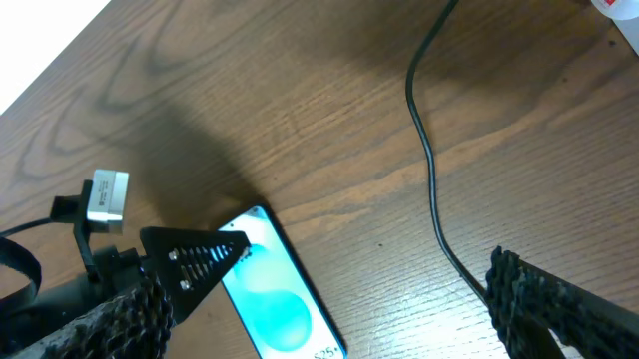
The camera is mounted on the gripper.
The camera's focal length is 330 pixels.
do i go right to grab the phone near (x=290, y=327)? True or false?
False.

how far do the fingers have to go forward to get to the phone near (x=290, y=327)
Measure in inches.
Around 5.4 inches.

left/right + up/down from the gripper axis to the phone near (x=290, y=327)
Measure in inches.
1.0 inches left, 6.8 inches down.

